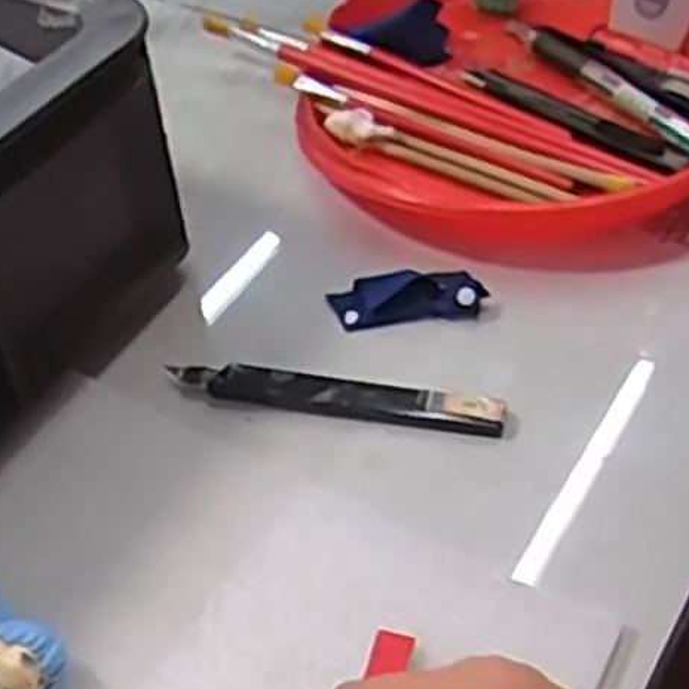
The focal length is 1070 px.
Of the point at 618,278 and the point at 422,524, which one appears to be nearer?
the point at 422,524

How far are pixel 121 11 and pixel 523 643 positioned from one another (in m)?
0.280

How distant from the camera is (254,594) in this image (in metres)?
0.377

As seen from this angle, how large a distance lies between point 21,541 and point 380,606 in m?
0.138

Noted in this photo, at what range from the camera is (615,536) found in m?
0.389

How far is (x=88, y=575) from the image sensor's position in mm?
388

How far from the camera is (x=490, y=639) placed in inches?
14.19

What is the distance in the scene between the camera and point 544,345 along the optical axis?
46.1cm

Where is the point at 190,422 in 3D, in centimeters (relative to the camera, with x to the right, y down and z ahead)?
(-6.3, 3.3, 43.7)

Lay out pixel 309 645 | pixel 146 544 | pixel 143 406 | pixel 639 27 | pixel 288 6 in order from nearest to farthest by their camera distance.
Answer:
pixel 309 645 < pixel 146 544 < pixel 143 406 < pixel 639 27 < pixel 288 6

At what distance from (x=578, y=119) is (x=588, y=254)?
0.328 feet

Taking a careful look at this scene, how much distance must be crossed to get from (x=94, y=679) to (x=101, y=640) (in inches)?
0.62

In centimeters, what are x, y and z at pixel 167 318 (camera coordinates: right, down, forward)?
(-7.9, -1.0, 48.1)

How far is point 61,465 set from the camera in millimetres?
423

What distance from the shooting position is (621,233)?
49.3cm

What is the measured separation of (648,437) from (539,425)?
4.3 centimetres

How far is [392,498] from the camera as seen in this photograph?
1.352 ft

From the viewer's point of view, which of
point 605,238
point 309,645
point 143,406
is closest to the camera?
point 309,645

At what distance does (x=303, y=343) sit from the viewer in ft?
1.535

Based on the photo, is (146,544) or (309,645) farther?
(146,544)

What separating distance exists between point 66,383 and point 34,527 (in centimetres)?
7.7

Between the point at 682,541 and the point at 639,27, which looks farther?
the point at 639,27

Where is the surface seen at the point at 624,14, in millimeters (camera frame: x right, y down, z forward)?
(156, -181, 614)
